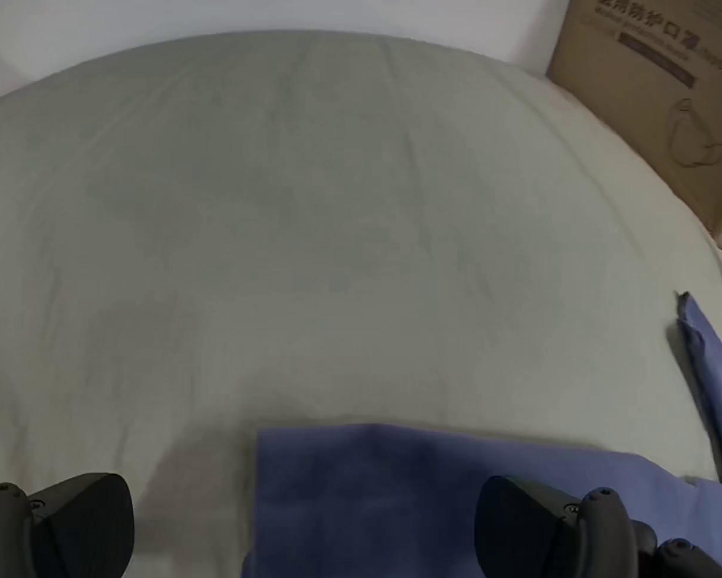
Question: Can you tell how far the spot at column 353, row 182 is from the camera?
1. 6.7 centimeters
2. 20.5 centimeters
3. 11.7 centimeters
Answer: 2

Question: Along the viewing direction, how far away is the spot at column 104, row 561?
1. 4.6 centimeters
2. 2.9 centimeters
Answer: 1

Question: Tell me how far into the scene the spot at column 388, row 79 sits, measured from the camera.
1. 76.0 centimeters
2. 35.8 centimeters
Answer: 2

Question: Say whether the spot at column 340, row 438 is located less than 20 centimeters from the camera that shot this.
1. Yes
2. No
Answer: 1

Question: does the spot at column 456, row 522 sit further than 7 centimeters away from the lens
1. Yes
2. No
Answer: 1

